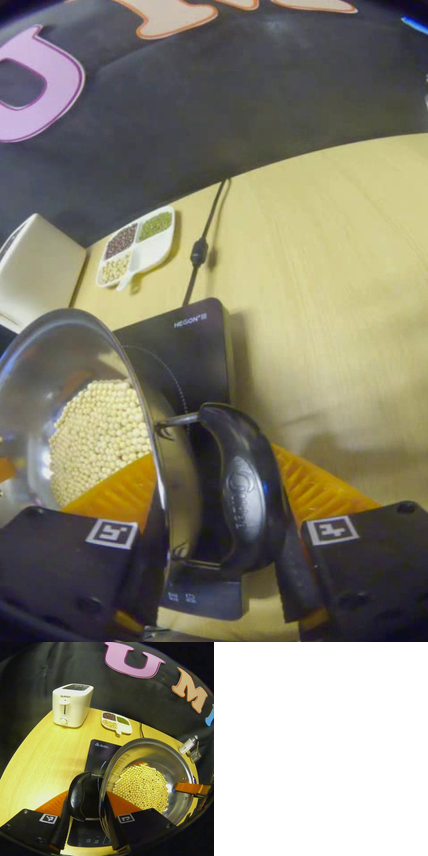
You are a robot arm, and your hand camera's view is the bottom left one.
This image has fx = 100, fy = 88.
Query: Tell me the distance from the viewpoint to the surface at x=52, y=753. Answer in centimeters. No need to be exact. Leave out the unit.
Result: 25
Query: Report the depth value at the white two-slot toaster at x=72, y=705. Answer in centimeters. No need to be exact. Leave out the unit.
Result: 28
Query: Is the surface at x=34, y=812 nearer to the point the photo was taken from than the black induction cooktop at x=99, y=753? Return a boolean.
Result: true
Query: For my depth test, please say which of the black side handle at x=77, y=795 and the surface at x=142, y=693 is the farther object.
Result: surface at x=142, y=693
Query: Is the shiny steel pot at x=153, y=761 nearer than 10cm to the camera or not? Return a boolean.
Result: false
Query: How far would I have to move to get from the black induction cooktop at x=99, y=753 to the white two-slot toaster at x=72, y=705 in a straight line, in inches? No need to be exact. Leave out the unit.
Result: 8
